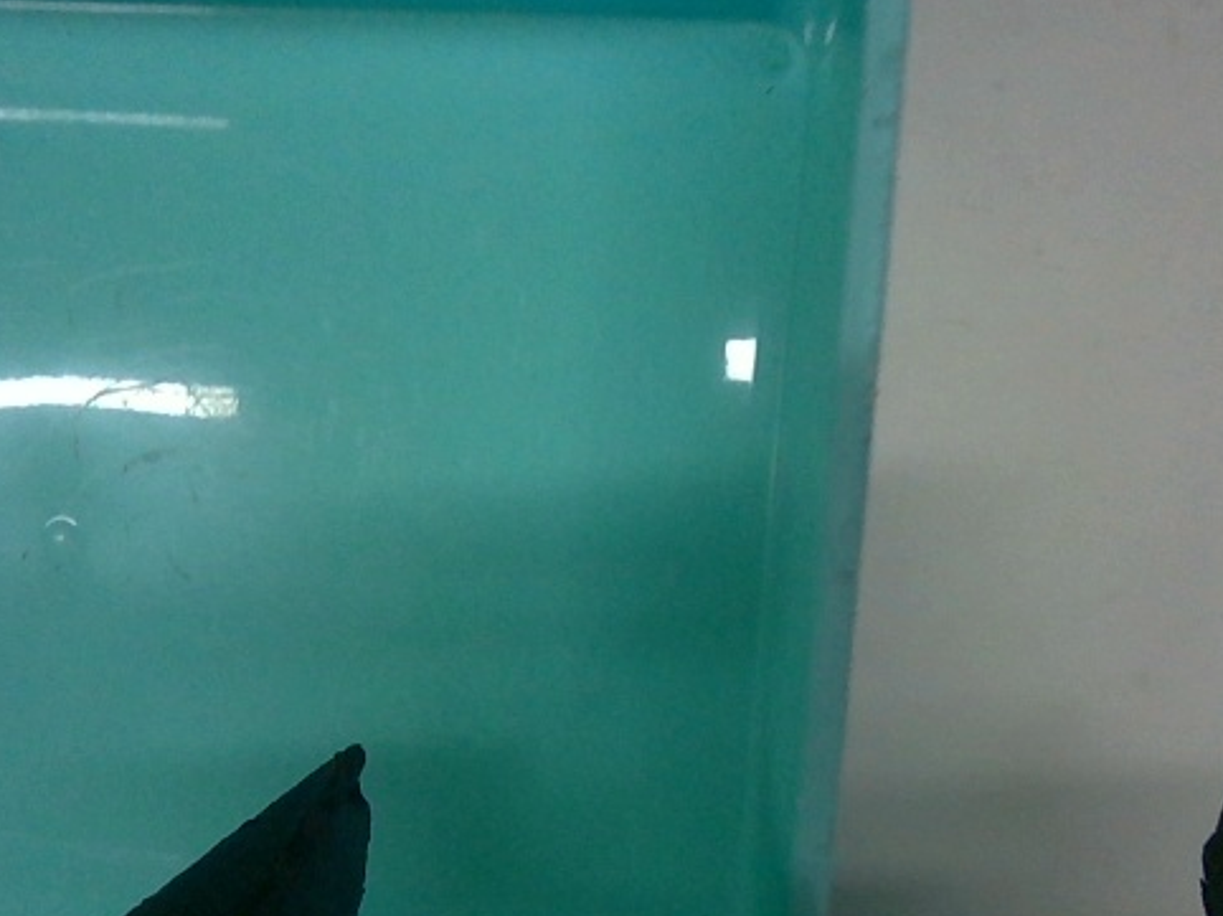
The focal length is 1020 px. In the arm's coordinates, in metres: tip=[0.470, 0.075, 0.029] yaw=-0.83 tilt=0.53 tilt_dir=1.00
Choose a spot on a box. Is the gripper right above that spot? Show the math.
Box: pixel (374, 318)
Spot straight below the gripper: (817, 682)
Offset right in the picture ≈ -0.083 m
Offset up in the picture ≈ 0.066 m
Picture right, in the arm's axes = (cos(yaw), sin(yaw)) = (cos(-0.83), sin(-0.83)) = (0.675, -0.738)
Picture up, in the arm's axes = (-sin(yaw), cos(yaw)) = (0.738, 0.675)
Move = offset right · picture right + offset up · picture up = -0.083 · (0.675, -0.738) + 0.066 · (0.738, 0.675) = (-0.007, 0.106) m
Target = tip + move = (0.470, 0.075) + (-0.007, 0.106) = (0.463, 0.181) m
Distance to move = √((-0.007)² + 0.106²) = 0.106 m
Lined up (within 0.02 m)? 0.106 ≥ 0.02, so no
